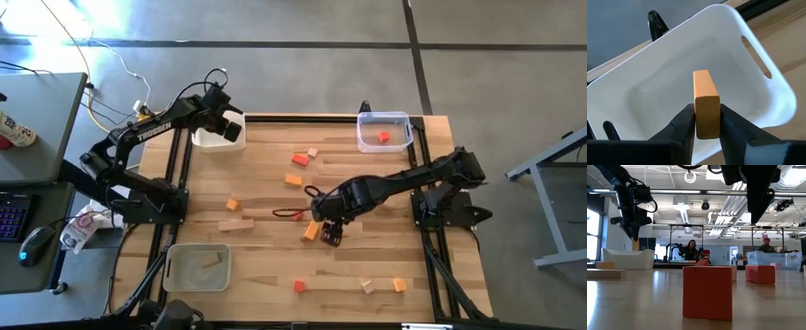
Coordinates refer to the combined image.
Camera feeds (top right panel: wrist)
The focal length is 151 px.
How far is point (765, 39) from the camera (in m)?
0.228
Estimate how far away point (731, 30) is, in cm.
19.0
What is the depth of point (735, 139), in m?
0.074
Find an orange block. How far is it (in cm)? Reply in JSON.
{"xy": [706, 103], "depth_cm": 8.9}
